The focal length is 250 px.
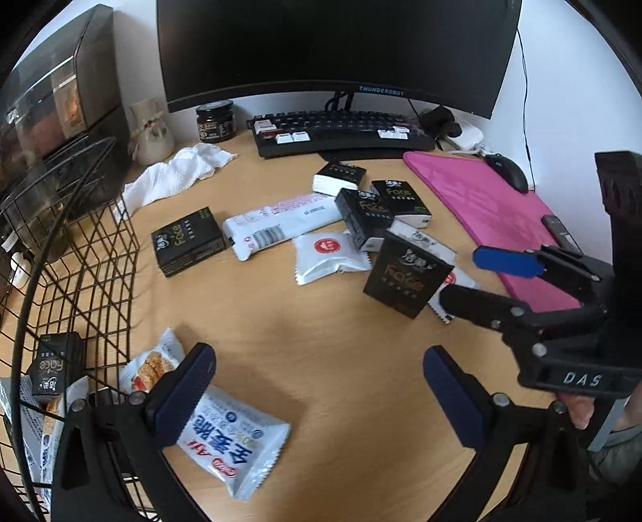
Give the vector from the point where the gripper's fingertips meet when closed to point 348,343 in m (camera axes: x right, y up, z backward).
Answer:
(0.022, -0.014, -0.038)

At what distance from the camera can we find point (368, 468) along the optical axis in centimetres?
11.6

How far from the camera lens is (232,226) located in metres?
0.214

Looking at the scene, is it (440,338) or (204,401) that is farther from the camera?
(440,338)

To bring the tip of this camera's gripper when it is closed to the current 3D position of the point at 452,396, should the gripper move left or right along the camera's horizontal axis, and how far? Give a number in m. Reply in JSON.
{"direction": "right", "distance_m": 0.049}

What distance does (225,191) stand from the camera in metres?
0.265

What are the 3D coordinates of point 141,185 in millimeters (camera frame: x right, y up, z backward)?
(-217, 109, -234)

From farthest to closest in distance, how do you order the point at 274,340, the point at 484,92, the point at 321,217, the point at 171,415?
the point at 484,92, the point at 321,217, the point at 274,340, the point at 171,415

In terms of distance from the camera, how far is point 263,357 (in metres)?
0.159

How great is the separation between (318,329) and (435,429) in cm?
11.3

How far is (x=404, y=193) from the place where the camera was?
249 millimetres

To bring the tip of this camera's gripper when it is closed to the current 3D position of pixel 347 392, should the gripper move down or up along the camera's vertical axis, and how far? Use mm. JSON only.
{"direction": "down", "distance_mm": 43}

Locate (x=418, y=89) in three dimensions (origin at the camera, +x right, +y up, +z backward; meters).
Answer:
(0.151, 0.277, -0.273)

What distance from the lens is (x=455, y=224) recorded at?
260mm

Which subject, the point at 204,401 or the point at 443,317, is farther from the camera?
the point at 443,317

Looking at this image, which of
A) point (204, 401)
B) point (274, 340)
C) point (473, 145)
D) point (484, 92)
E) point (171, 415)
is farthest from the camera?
point (473, 145)

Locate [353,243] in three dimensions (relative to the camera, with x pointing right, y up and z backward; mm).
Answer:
(31, 26, -210)

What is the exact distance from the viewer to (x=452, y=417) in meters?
0.069

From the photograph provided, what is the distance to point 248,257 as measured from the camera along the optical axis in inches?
8.19

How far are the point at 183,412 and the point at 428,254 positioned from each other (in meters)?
0.151

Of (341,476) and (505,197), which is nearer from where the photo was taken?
(341,476)

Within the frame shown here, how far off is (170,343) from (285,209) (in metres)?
0.159

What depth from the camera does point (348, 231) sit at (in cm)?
22.8

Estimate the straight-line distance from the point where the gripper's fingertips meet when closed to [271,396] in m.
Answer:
0.054

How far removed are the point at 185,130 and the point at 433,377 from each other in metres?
0.485

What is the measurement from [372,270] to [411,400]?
0.098m

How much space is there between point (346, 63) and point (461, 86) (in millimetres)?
219
